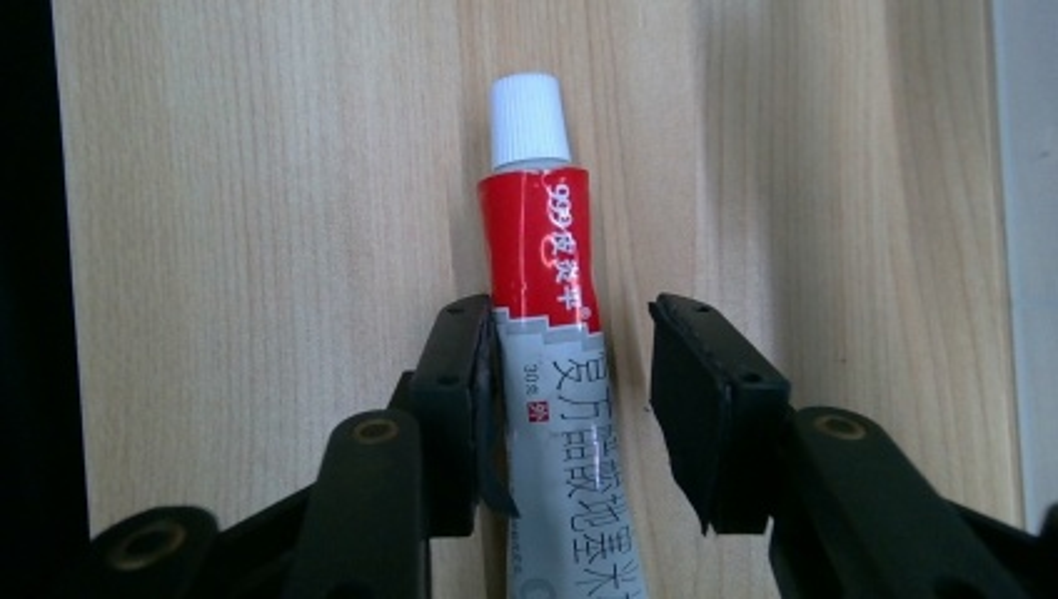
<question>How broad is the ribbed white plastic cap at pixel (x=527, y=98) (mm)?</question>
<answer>Probably around 13 millimeters.</answer>
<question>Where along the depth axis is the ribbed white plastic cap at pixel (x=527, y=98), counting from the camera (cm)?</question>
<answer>It's about 10.0 centimeters away.</answer>
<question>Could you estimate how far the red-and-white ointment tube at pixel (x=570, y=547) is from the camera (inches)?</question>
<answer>I'd say 3.4 inches.</answer>
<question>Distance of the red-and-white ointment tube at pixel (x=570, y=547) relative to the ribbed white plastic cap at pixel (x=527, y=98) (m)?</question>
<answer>They're about 0.078 meters apart.</answer>
